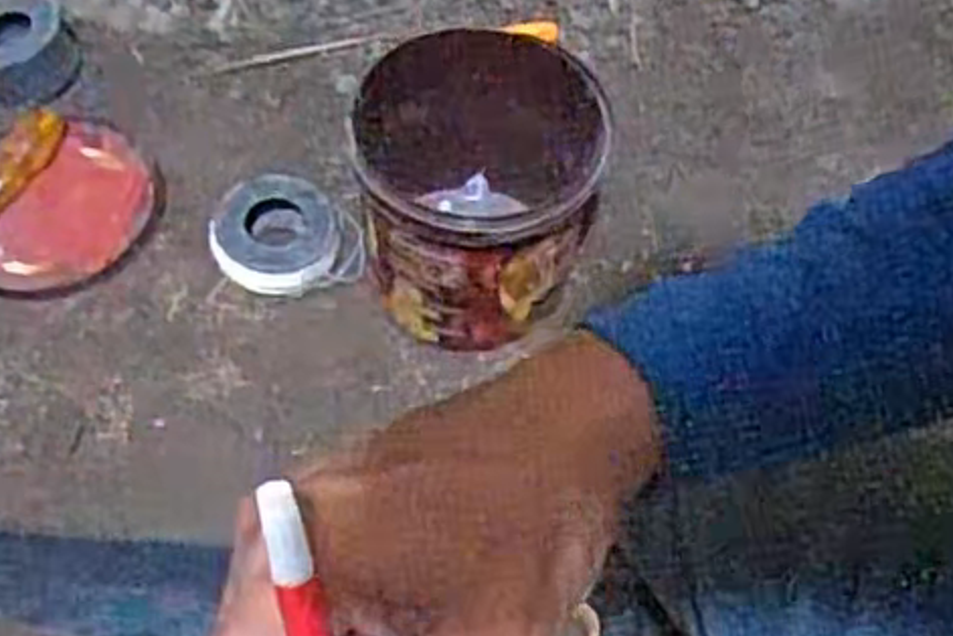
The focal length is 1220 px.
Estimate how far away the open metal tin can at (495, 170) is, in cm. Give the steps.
Edge pixels: (480, 28), (480, 353)
Actual span ≈ 21.7 cm
Span in the image = 353 - 28 = 325 px
Distance = focal length * actual span / span in the image = 1220 * 21.7 / 325 = 81.5 cm
